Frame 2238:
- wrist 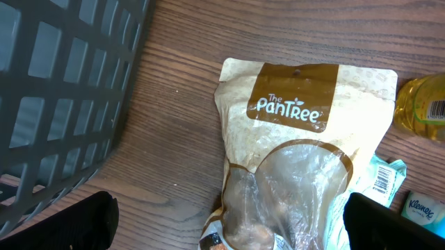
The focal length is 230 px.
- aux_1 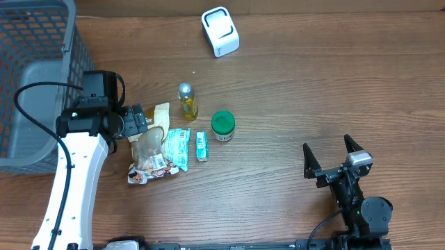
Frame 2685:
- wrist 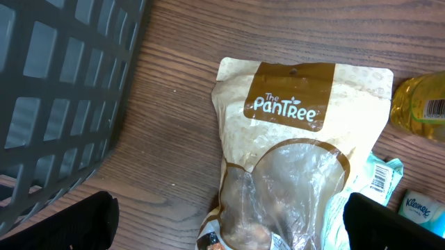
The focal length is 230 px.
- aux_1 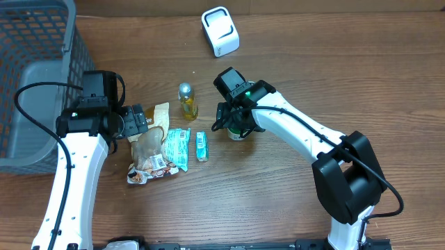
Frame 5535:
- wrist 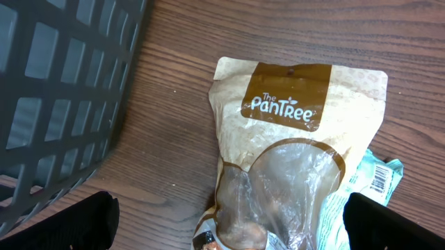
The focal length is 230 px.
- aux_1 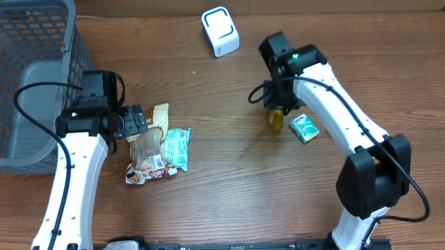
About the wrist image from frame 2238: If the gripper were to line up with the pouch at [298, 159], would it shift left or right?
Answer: Right, as far as I can tell.
